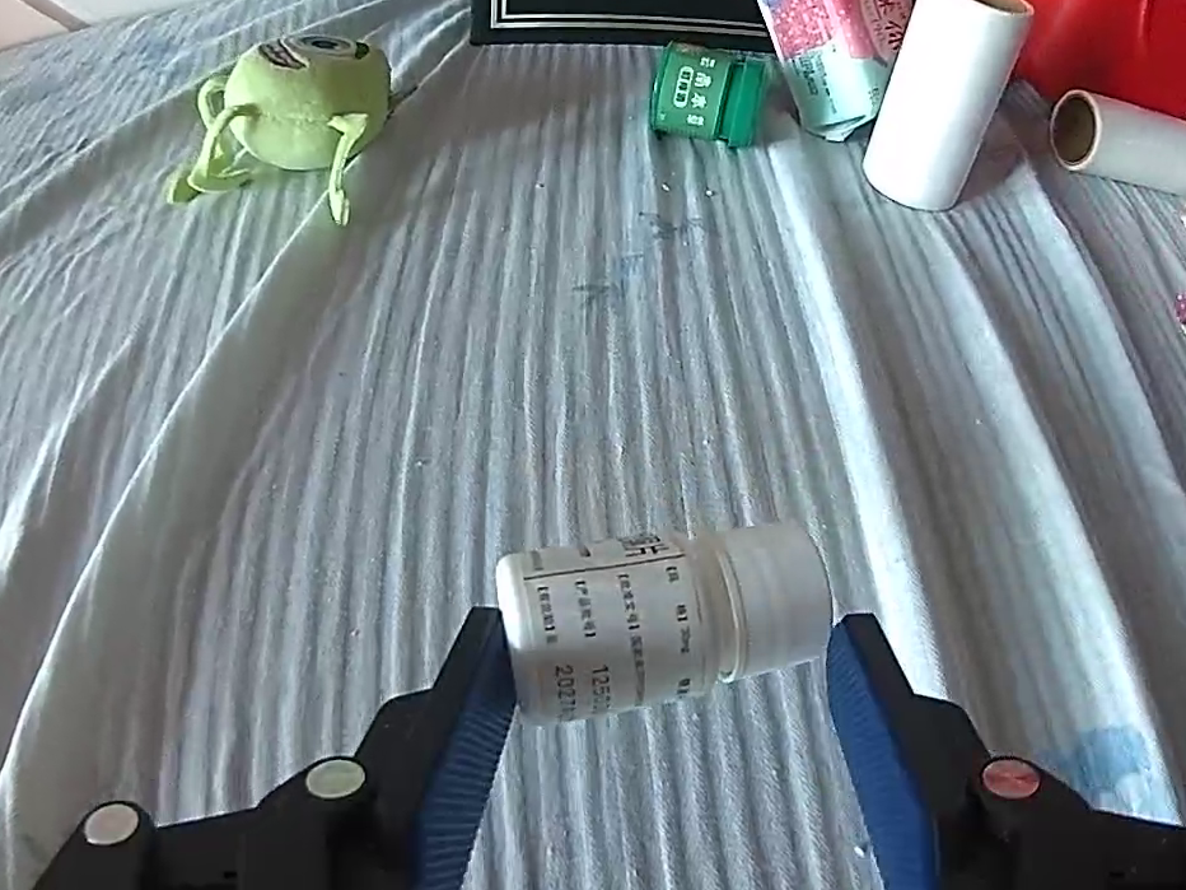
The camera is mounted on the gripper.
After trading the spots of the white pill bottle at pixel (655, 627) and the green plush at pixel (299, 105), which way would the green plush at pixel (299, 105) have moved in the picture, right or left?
right
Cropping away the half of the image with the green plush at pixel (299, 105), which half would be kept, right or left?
right
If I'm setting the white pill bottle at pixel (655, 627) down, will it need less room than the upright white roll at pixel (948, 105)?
yes
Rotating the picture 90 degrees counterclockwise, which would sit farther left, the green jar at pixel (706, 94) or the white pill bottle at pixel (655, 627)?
the green jar
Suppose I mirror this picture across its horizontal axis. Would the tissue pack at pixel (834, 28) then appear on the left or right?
right
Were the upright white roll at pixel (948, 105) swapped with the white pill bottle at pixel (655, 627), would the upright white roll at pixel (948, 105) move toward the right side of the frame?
no
